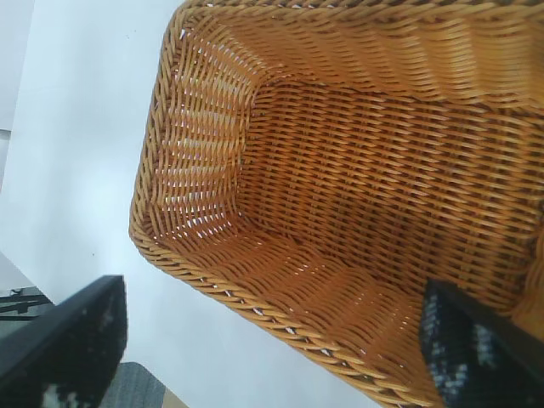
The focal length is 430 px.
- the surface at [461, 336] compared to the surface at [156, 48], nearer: The surface at [461, 336]
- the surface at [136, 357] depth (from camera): 44.1 centimetres
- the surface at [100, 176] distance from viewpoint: 50.3 centimetres
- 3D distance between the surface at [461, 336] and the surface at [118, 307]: 8.4 centimetres
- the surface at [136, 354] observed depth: 44.1 centimetres
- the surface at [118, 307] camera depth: 11.4 centimetres
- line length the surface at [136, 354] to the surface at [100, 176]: 20.2 centimetres
